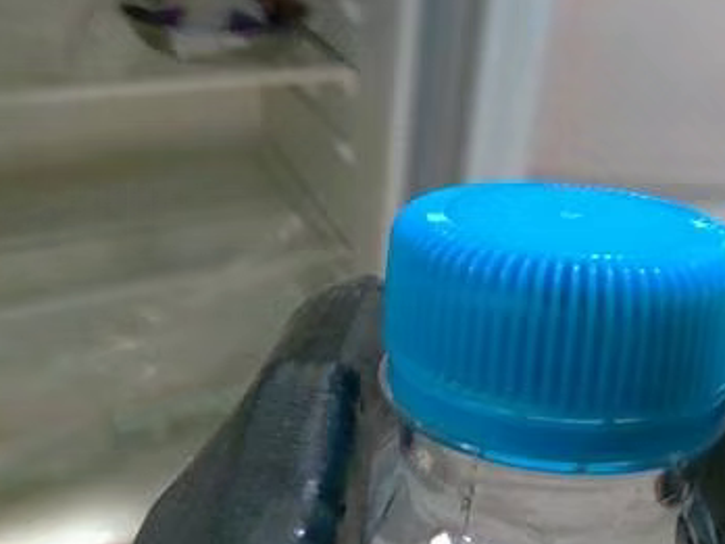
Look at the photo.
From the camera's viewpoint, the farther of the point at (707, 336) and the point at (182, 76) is the point at (182, 76).
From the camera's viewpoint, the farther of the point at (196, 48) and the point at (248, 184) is the point at (248, 184).
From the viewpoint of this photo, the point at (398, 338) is 0.072 m away.
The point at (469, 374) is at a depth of 0.065 m.
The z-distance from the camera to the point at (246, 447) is 0.067 m.
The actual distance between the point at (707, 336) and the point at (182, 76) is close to 0.646 m.
